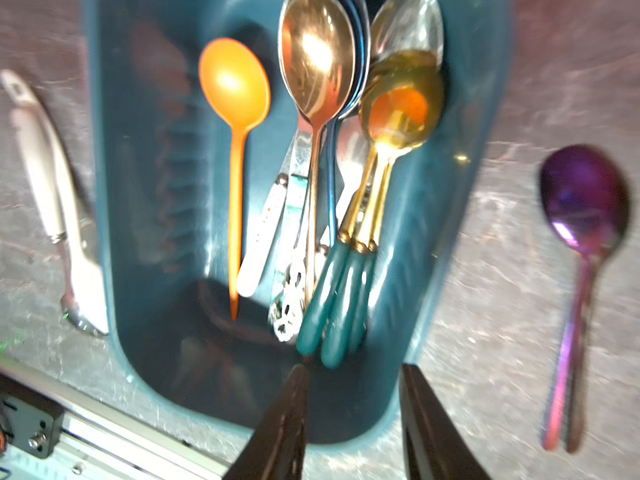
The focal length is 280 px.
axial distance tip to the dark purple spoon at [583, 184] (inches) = 3.5
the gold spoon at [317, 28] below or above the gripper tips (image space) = above
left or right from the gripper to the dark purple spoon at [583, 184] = right
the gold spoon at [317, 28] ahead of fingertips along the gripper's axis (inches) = 3.6
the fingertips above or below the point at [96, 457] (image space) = above
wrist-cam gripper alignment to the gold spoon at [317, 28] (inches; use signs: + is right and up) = (-0.7, +4.1)
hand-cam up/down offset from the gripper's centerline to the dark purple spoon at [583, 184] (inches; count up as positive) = +1.4
